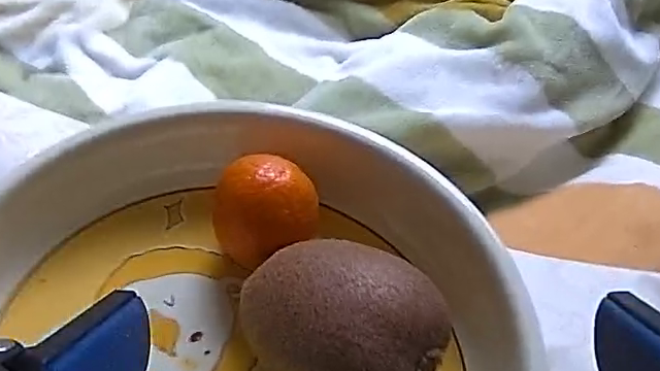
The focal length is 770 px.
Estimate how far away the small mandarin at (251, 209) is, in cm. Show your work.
Physical span ≈ 3.6 cm
Edges: (215, 229), (311, 179)
Span in the image = √((311 - 215)² + (229 - 179)²) = 108 px
Depth = focal length · physical span / span in the image = 770 · 3.6 / 108 = 25.7 cm
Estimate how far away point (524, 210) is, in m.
0.473
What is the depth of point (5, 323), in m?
0.235
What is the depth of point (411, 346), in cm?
20.2
